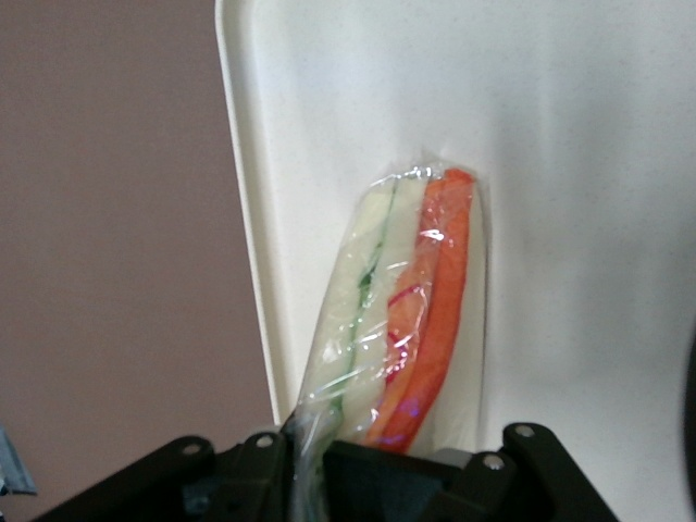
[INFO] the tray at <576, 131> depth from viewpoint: 14.6 centimeters
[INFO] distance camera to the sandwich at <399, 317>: 13.5 centimeters
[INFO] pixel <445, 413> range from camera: 17.1 centimeters
